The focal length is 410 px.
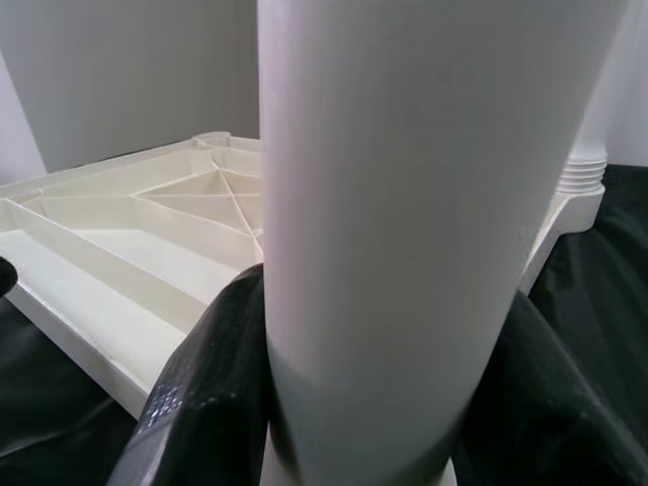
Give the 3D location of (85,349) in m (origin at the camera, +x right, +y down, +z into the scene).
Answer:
(-0.129, 0.061, 0.222)

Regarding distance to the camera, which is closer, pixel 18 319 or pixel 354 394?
pixel 354 394

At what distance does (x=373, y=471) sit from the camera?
62 mm

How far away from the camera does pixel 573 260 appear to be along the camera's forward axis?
33.5 cm

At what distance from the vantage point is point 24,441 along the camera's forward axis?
0.20 metres

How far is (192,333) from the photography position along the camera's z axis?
0.209ft

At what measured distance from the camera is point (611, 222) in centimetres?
38.6

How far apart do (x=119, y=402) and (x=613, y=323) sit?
295 mm

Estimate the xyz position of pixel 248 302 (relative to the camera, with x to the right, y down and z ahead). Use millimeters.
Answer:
(-12, 10, 67)

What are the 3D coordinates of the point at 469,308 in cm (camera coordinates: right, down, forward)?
(1.9, 0.9, 5.4)

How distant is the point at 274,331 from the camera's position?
6.0 cm

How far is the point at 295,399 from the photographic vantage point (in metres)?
0.06

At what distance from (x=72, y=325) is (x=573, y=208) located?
0.39m

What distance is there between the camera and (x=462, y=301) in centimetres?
5.3

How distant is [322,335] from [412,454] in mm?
24

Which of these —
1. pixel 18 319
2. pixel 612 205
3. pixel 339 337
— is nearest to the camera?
pixel 339 337

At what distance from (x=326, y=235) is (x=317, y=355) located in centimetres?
1.7

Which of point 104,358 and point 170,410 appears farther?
point 104,358

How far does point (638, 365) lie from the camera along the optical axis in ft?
0.74

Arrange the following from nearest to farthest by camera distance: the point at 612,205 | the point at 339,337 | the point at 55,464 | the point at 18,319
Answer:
the point at 339,337, the point at 55,464, the point at 18,319, the point at 612,205

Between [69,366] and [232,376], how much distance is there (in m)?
0.24

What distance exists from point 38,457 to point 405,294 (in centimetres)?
22.7

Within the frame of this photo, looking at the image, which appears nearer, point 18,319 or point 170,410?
point 170,410
